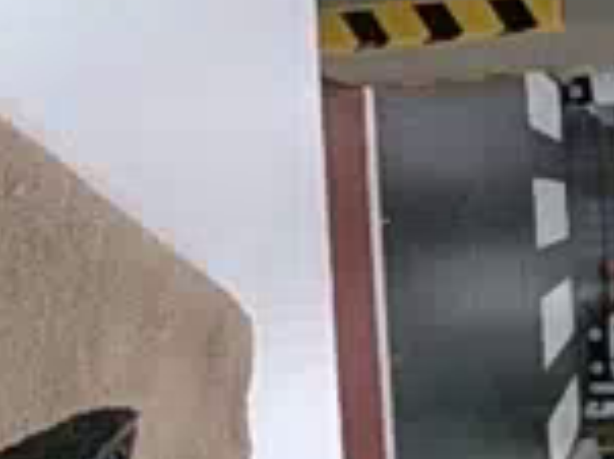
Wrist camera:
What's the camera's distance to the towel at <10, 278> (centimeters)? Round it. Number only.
33
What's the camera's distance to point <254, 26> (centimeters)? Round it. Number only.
53
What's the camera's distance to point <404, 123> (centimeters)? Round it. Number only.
356
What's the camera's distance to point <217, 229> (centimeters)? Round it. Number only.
48
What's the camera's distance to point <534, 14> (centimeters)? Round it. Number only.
205
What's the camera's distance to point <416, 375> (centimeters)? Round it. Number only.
353
